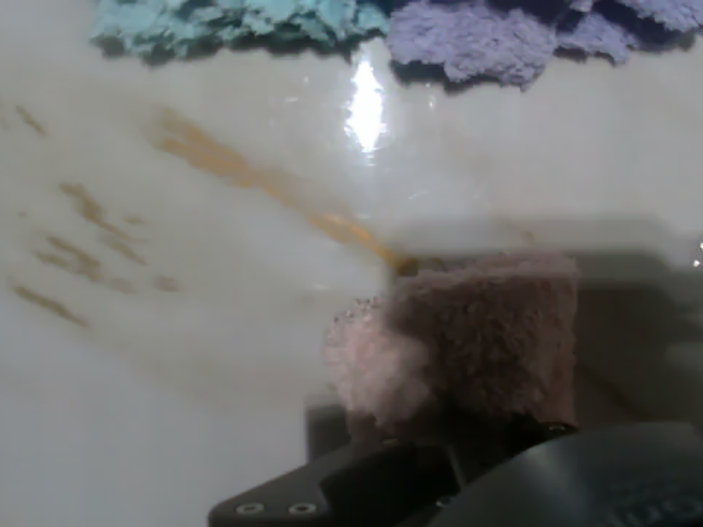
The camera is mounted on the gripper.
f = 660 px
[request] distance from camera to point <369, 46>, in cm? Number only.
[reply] 22.5
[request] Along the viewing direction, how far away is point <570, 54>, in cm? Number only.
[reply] 22.2
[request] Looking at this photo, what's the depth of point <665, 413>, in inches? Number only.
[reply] 9.2
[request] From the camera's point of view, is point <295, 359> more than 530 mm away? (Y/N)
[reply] N.
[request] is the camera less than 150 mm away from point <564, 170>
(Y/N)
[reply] N.
